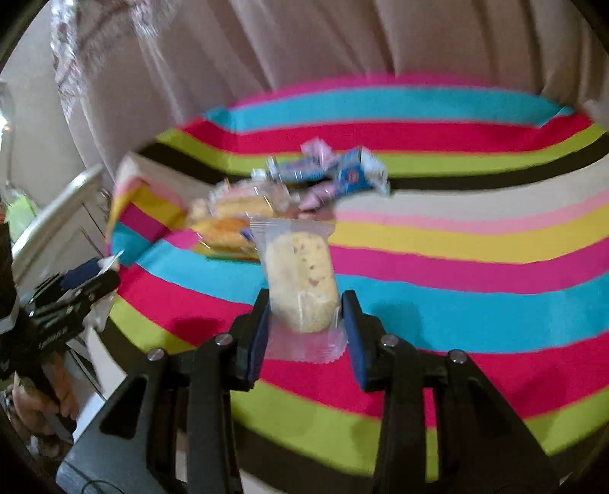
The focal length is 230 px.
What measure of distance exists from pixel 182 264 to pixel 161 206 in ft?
0.476

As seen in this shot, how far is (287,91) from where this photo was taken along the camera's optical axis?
0.419 metres

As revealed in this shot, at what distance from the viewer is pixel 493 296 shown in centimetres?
15.9

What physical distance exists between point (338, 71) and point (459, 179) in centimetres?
29.0

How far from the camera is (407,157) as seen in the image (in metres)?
0.335

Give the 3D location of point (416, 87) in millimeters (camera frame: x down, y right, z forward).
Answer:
(-257, 188, 306)

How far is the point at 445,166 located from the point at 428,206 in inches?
3.47

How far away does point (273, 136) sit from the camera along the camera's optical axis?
442mm

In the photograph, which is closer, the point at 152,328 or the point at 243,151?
the point at 152,328

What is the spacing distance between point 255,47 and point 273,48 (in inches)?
1.91

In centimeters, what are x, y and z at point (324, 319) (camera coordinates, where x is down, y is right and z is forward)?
(4.1, 0.8, 11.1)

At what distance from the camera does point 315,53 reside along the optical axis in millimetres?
337

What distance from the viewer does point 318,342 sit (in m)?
0.106

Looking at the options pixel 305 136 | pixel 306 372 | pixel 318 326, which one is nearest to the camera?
pixel 318 326

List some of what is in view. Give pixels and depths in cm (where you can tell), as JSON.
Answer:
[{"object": "clear-wrapped pale biscuit", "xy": [301, 281]}, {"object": "bright striped cloth", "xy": [476, 243], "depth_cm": 20.7}]

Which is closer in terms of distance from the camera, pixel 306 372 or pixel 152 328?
pixel 306 372

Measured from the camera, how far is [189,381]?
0.063 meters

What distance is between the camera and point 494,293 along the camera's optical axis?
160 millimetres
